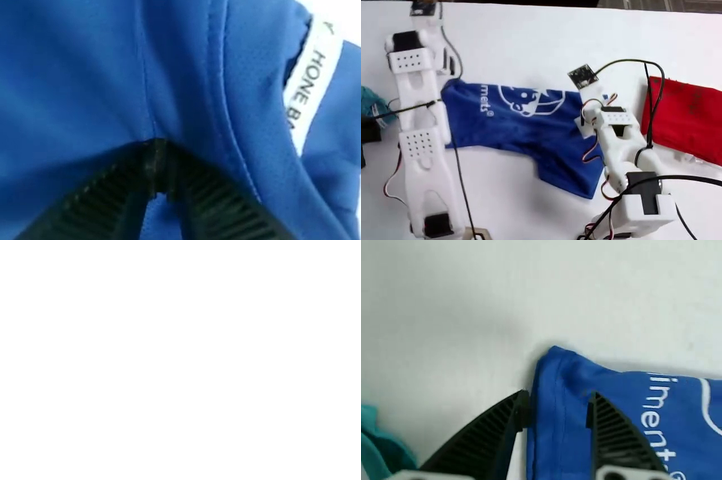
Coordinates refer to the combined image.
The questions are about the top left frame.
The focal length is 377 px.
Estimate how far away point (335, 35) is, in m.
0.112
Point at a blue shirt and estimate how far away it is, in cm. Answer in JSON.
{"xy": [39, 49], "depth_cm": 11.5}
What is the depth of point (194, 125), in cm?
11.9
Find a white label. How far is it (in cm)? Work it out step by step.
Pixel: (311, 82)
Edges: (290, 128), (331, 22)
Apparent size = √((331 - 290)² + (128 - 22)²) = 114 px
Actual size ≈ 3.3 cm
Depth = focal length · actual size / apparent size = 377 · 3.3 / 114 = 10.9 cm
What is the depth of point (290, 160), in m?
0.114
